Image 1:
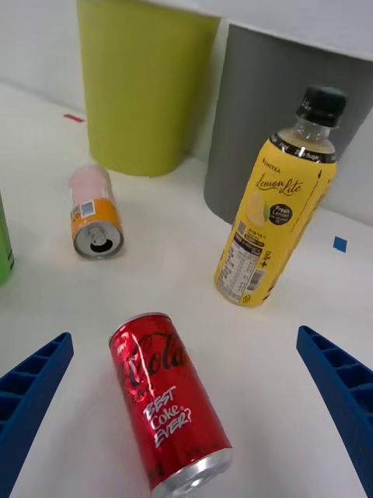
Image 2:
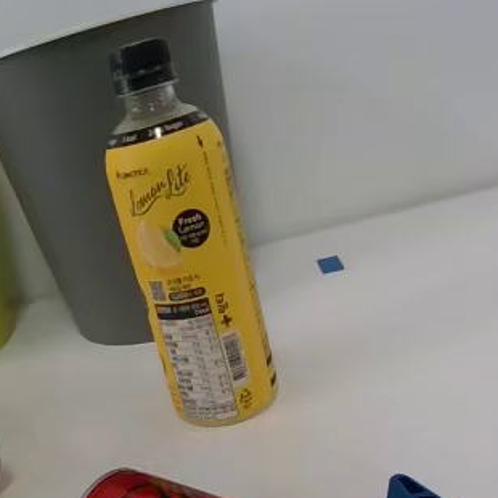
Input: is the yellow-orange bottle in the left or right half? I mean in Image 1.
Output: right
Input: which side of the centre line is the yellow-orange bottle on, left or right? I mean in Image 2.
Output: left
